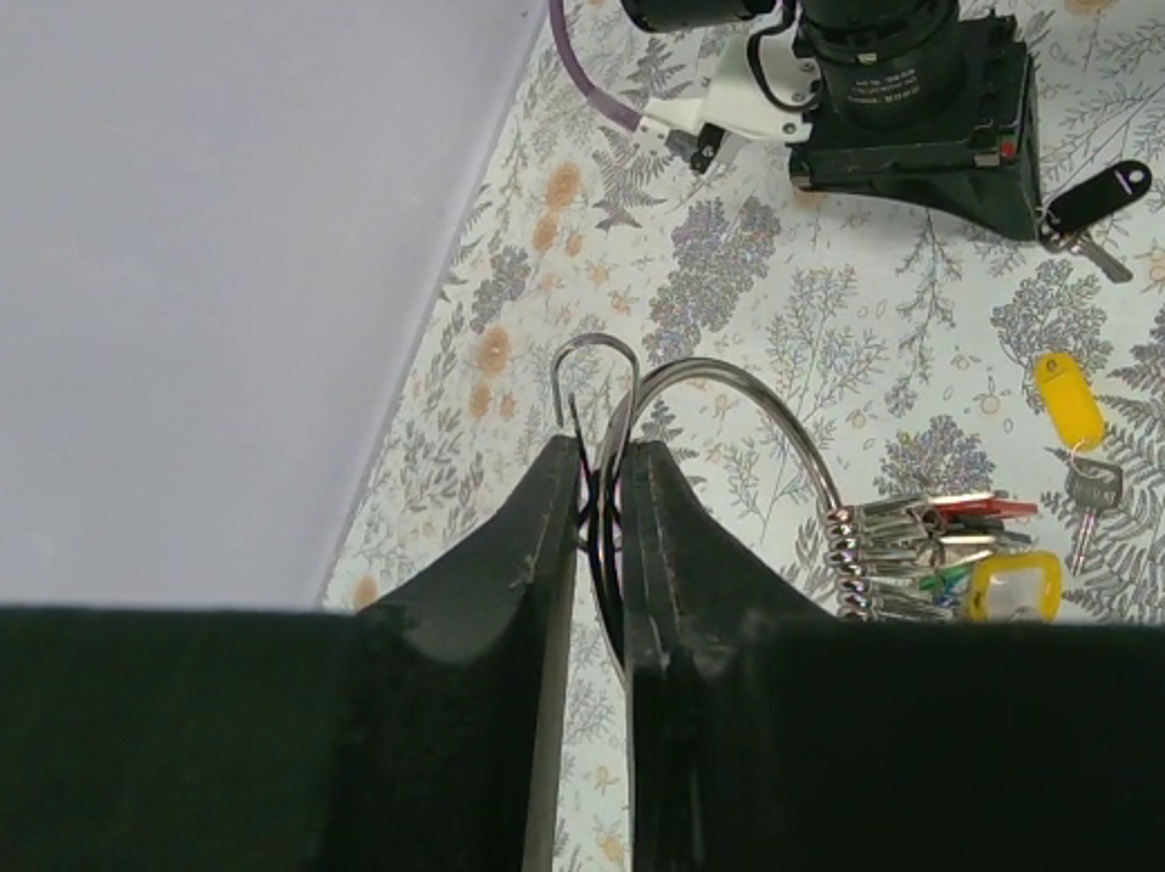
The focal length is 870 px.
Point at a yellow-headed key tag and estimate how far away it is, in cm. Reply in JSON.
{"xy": [1067, 392], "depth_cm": 40.7}
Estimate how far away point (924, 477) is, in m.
0.449
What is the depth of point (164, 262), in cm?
67.3
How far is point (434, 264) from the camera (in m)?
0.816
